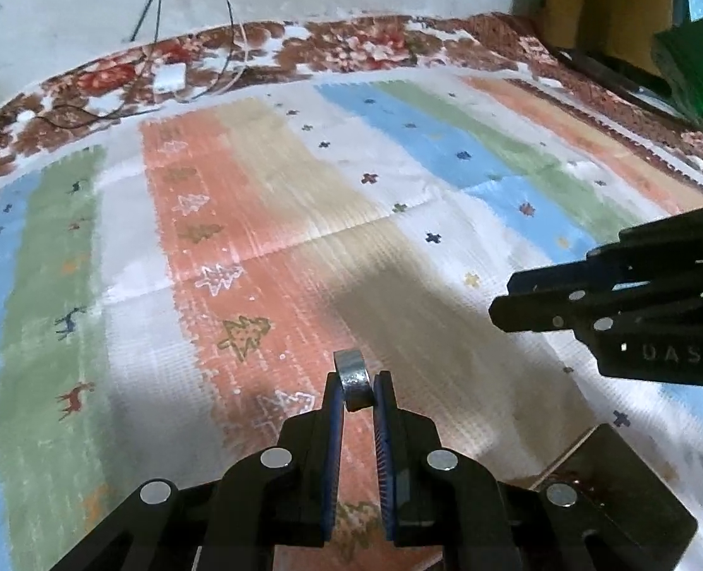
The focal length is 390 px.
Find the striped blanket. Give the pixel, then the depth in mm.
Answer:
[225,266], 322 mm

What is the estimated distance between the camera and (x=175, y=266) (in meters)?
0.319

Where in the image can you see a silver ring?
[352, 377]

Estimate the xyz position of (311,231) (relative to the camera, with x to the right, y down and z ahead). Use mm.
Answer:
(-38, -50, 359)

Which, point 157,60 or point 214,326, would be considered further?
point 157,60

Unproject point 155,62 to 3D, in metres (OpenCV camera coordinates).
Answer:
(-0.454, -0.518, 0.707)

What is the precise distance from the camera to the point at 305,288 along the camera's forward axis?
1.010 feet

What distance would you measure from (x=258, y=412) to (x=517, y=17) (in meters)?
1.367

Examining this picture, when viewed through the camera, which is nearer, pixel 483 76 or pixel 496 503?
pixel 496 503

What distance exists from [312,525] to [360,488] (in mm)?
155

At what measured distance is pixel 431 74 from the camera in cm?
76.4

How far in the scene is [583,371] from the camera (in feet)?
0.815

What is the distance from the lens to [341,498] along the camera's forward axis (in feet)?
0.642

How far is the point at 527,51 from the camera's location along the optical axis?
0.933m

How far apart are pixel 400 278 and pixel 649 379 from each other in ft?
0.786

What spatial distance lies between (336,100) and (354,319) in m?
0.466

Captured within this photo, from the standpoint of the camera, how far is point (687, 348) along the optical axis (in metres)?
0.077

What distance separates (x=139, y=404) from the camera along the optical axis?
0.226 m

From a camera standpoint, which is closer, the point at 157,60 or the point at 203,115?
the point at 203,115
